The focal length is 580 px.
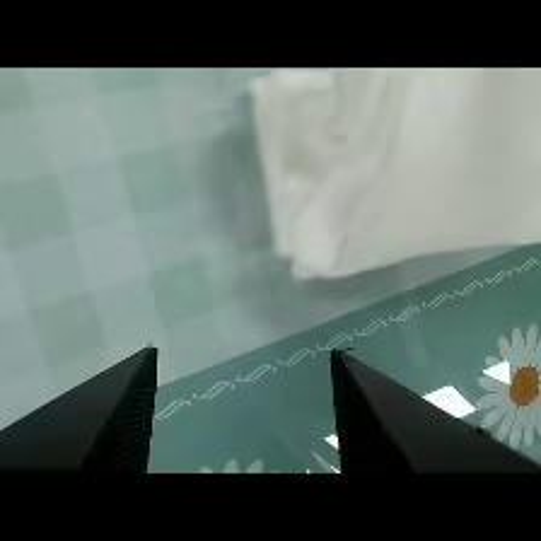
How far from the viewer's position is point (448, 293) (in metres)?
0.50

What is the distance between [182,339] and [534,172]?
353 millimetres

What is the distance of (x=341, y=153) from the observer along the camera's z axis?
44.0cm

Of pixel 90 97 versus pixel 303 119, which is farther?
pixel 303 119

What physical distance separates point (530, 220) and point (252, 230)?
27.6 cm

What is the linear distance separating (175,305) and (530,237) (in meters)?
0.34

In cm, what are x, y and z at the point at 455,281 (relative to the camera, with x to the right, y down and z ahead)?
(17.6, 0.1, 50.2)

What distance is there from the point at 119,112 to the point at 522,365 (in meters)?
0.43

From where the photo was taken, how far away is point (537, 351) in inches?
21.83

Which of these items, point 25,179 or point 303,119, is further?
point 303,119

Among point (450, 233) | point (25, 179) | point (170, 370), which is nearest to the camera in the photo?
point (25, 179)

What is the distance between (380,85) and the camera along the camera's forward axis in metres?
0.45

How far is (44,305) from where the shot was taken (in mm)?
367

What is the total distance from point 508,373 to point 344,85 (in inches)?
12.12

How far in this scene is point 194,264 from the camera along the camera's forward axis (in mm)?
404

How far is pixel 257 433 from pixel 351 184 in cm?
20.4

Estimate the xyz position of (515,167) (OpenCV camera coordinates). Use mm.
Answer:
(233, -99, 513)

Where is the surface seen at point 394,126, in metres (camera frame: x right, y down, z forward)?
(0.112, -0.120, 0.456)

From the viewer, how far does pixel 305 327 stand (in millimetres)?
447

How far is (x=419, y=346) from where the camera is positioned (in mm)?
495

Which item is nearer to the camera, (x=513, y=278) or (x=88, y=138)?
(x=88, y=138)

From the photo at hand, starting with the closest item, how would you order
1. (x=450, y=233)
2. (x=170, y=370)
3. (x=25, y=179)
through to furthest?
1. (x=25, y=179)
2. (x=170, y=370)
3. (x=450, y=233)

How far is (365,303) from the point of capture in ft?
1.53
